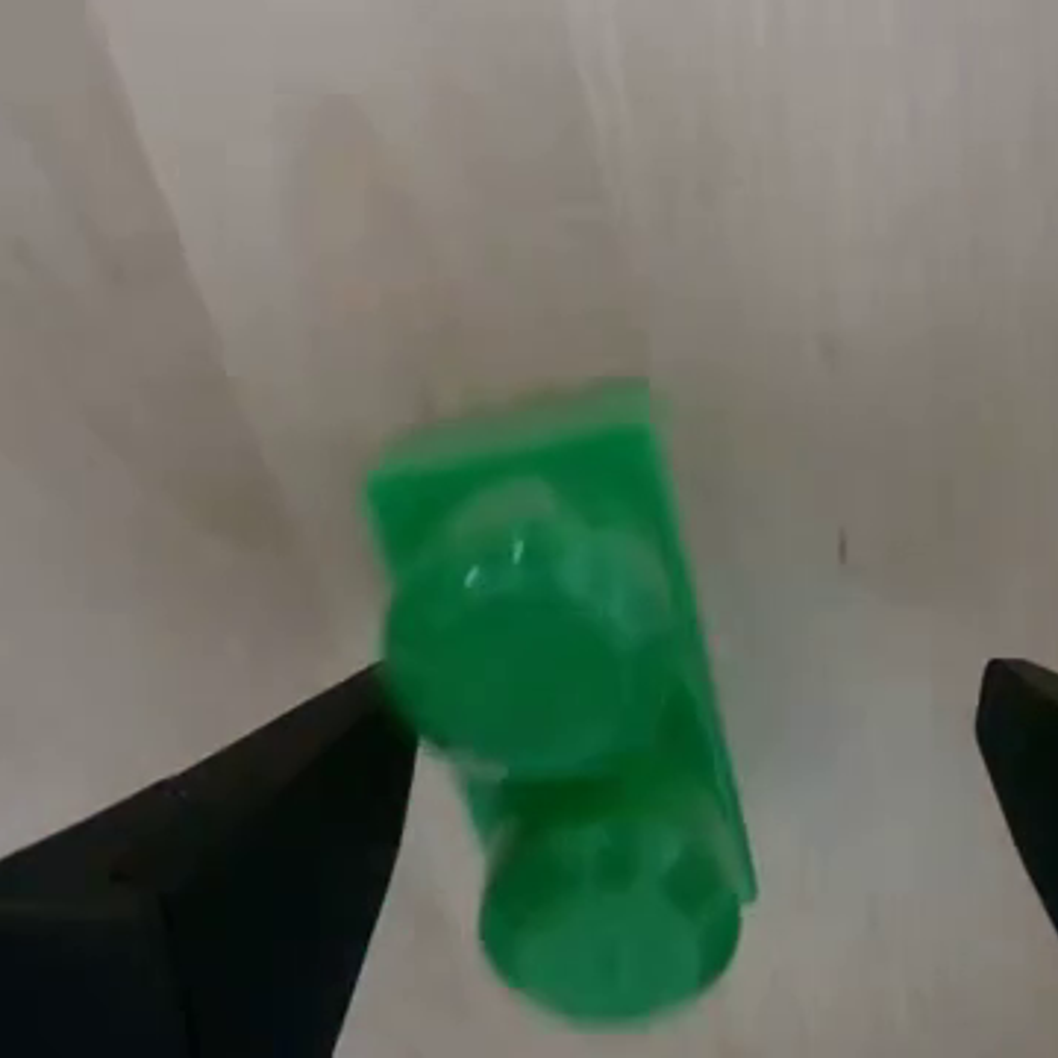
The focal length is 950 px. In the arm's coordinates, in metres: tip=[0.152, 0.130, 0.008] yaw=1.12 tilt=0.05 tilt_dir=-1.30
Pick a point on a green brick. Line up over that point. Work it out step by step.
Green brick: at (542, 747)
Going straight down, the gripper lands at: (697, 693)
Gap right in the picture ~ -0.016 m
Gap up in the picture ~ 0.008 m, ignoring height (the point only appears below the landing spot because of the viewpoint)
Picture right, in the arm's axes = (cos(yaw), sin(yaw)) = (cos(1.12), sin(1.12)) = (0.436, 0.900)
Picture up, in the arm's axes = (-sin(yaw), cos(yaw)) = (-0.900, 0.436)
Move = gap right * picture right + gap up * picture up = -0.016 * (0.436, 0.900) + 0.008 * (-0.900, 0.436) = (-0.014, -0.011) m
Target = tip + move = (0.152, 0.130) + (-0.014, -0.011) = (0.138, 0.119) m
Length of the move = sqrt((-0.014)**2 + (-0.011)**2) = 0.018 m
Lined up before moving (within 0.02 m)? 0.018 < 0.02, so yes
